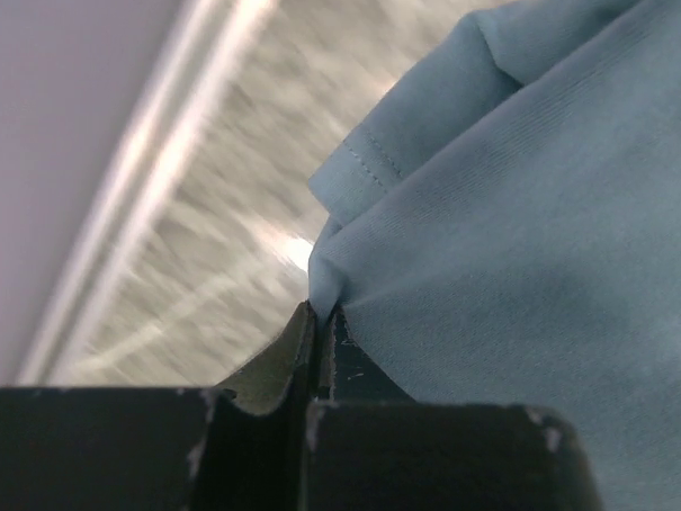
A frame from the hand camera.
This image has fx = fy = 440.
<question>Let me know the depth of the point at (113, 34). Give it in metres.</question>
<answer>0.161 meters</answer>
<question>Give me the depth of the point at (245, 302). Give it in metres.</question>
<answer>0.173 meters</answer>
<question>What's the depth of the point at (516, 207) in this frame? Give it in metres.</question>
<answer>0.127 meters</answer>
